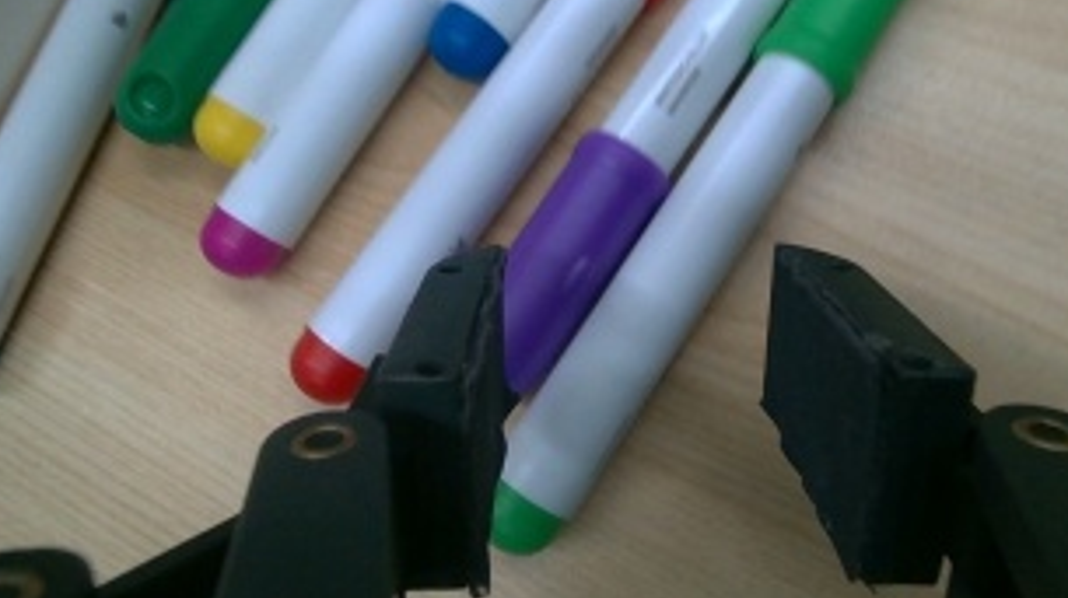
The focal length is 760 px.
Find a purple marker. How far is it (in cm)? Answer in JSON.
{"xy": [604, 222], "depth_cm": 12.3}
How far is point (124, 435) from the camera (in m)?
0.142
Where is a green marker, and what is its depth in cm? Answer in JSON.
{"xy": [709, 201], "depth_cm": 12.3}
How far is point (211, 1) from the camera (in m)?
0.143
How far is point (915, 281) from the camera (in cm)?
12.7
